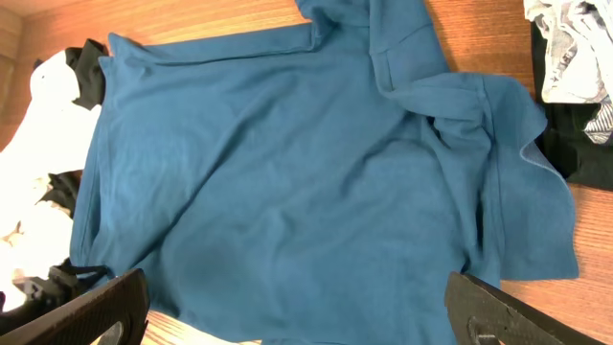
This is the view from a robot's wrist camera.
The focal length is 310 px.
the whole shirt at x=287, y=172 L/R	left
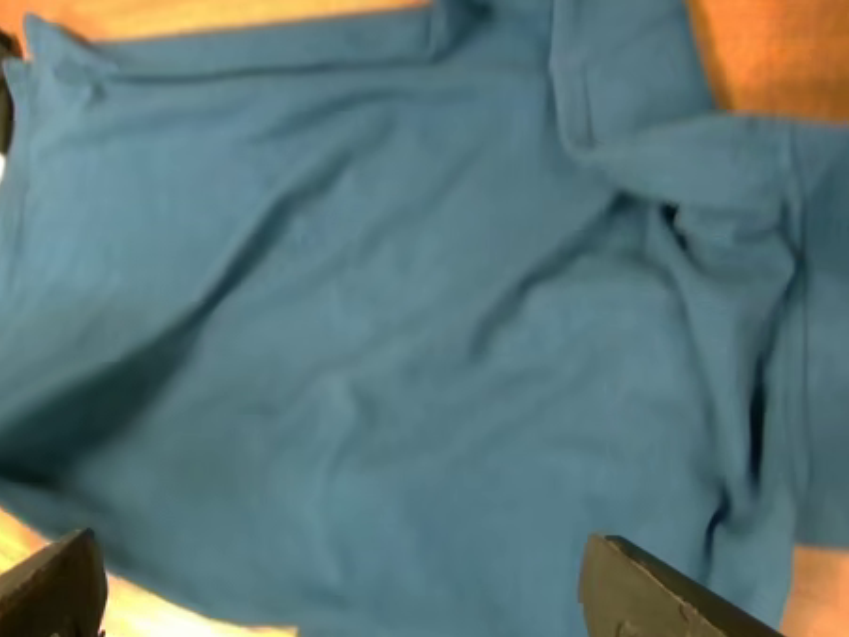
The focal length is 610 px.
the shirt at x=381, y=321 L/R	right
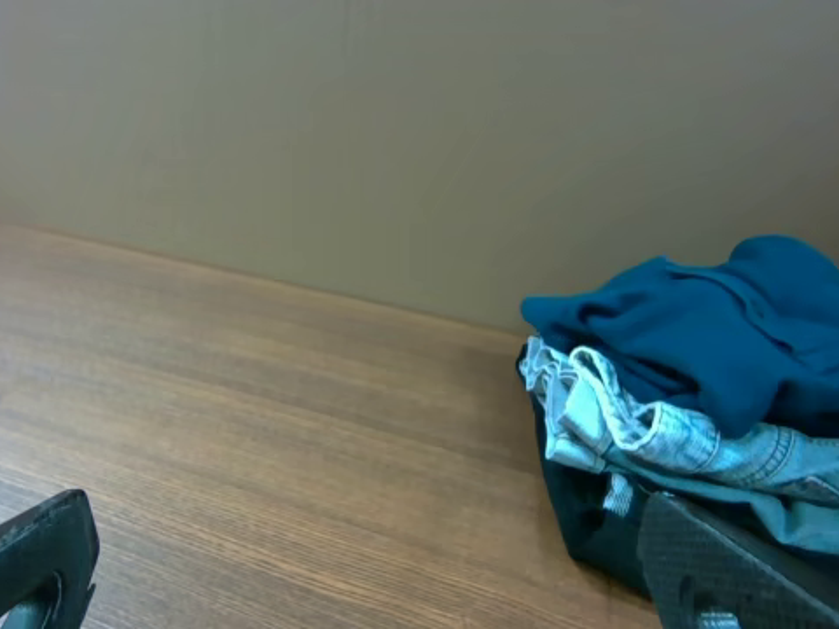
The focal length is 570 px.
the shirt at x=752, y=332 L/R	right
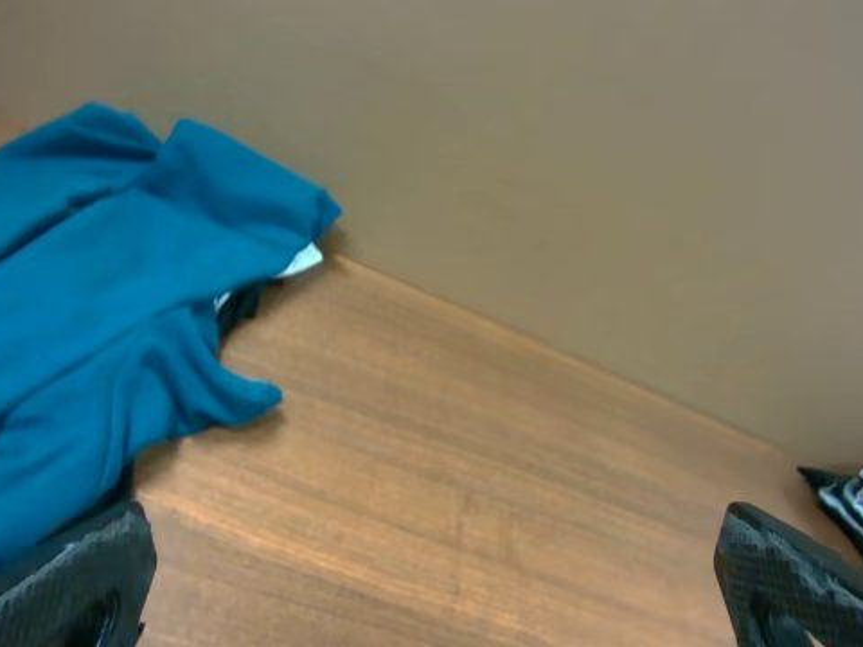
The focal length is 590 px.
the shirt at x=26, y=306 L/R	left
